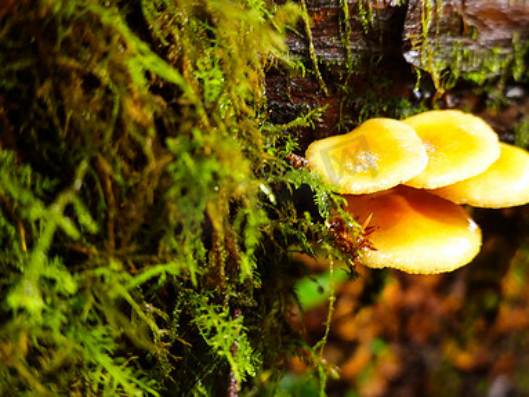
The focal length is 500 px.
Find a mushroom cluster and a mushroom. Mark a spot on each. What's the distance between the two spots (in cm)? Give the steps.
Mushroom cluster: at (424, 186), depth ≈ 14.3 cm
Mushroom: at (416, 231), depth ≈ 14.6 cm
Difference across the image ≈ 1.3 cm
Depth difference = 14.6 - 14.3 = 0.3 cm
Total distance = √(difference across the image² + depth difference²) = √(1.3² + 0.3²) = 1.3 cm
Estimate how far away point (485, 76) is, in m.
0.15
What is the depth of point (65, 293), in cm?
10.4
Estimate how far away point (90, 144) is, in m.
0.10
